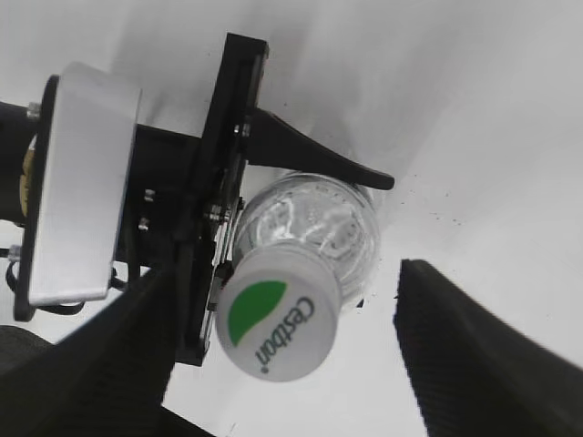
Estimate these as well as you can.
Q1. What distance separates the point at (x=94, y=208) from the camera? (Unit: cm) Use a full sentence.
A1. Relative to the camera, the point at (x=94, y=208) sits at a depth of 13.2 centimetres.

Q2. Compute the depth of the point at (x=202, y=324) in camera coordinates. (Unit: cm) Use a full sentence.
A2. The distance between the lens and the point at (x=202, y=324) is 21.9 centimetres.

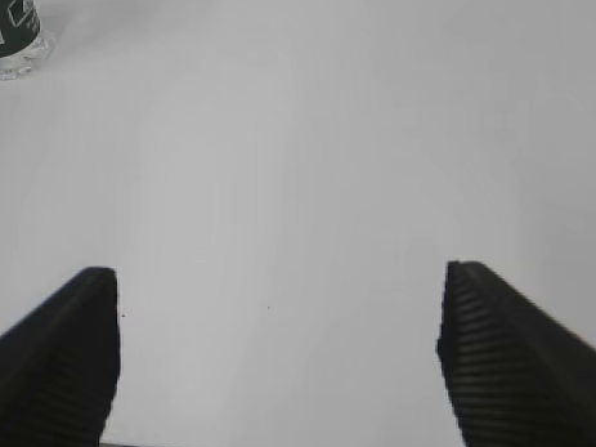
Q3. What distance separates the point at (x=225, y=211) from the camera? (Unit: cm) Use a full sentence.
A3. Relative to the camera, the point at (x=225, y=211) sits at a depth of 40.2 centimetres.

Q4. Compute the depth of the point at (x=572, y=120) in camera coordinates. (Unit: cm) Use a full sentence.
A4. The distance between the lens and the point at (x=572, y=120) is 47.2 centimetres.

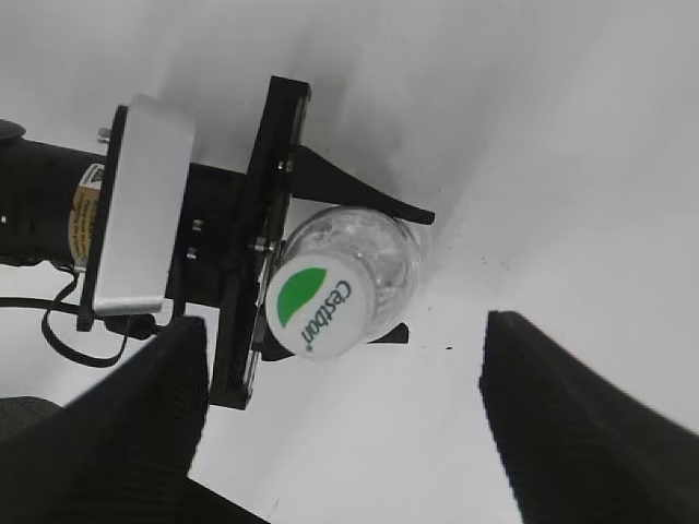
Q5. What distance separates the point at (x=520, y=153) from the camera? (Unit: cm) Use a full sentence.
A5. Relative to the camera, the point at (x=520, y=153) sits at a depth of 30.6 centimetres.

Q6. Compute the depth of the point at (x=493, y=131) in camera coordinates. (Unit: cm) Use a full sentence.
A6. The distance between the lens and the point at (x=493, y=131) is 30.7 centimetres.

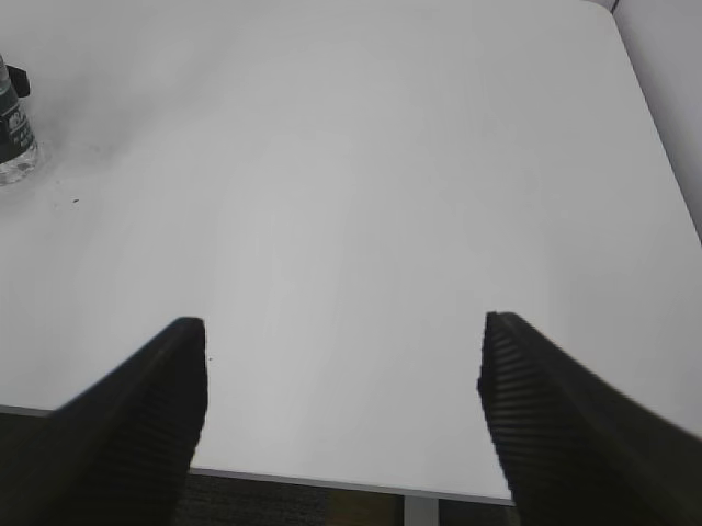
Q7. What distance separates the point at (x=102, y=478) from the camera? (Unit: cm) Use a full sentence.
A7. Relative to the camera, the point at (x=102, y=478) sits at a depth of 7.2 centimetres.

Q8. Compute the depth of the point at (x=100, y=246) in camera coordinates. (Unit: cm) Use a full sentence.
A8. The distance between the lens and the point at (x=100, y=246) is 40.1 centimetres.

